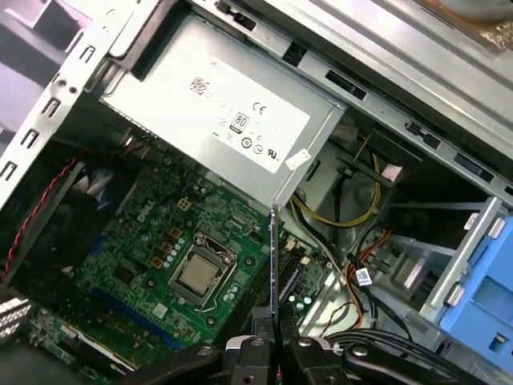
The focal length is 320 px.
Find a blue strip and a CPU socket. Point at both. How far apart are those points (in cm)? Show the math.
Blue strip: pixel (98, 293), depth ~ 32.6 cm
CPU socket: pixel (200, 273), depth ~ 33.0 cm
Difference in the image plane ~ 10.7 cm
Depth difference = 33.0 - 32.6 = 0.4 cm
Distance = sqrt(difference in the image plane**2 + depth difference**2) = sqrt(10.7**2 + 0.4**2) = 10.7 cm
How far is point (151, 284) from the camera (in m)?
0.34
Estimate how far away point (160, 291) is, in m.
0.34
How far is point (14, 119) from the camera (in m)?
0.34
